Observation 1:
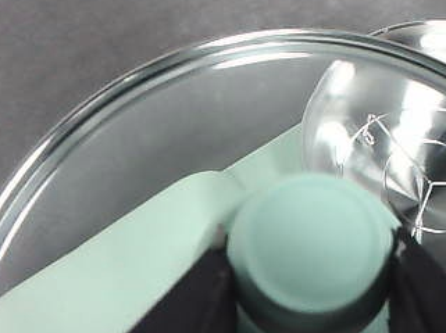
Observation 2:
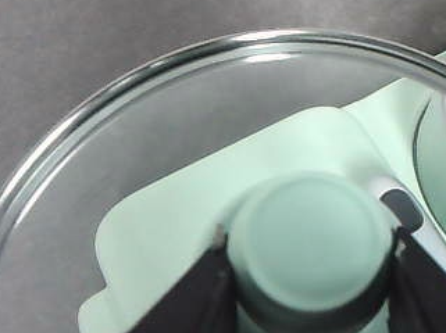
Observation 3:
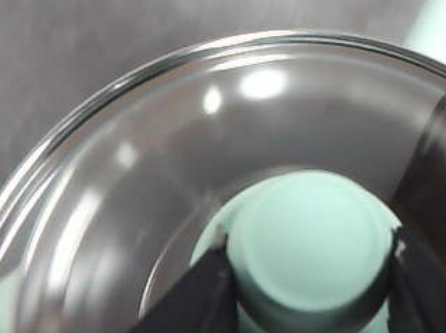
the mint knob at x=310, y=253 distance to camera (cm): 11.2
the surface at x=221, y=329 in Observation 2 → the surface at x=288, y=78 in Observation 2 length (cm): 36.5
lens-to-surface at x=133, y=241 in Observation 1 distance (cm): 37.5
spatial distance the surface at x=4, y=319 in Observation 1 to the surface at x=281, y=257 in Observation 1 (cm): 28.6
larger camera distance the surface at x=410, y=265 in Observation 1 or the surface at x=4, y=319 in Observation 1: surface at x=4, y=319 in Observation 1
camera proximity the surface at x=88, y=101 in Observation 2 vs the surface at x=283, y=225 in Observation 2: surface at x=283, y=225 in Observation 2
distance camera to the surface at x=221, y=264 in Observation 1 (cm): 10.9
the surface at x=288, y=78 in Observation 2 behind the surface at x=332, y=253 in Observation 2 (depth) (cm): 34.7
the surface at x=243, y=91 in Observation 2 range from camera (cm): 45.2
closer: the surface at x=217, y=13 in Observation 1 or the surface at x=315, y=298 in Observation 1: surface at x=315, y=298 in Observation 1
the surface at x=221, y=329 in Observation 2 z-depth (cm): 10.7
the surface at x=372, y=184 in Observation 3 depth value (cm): 19.1
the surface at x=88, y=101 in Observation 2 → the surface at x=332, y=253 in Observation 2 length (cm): 8.6
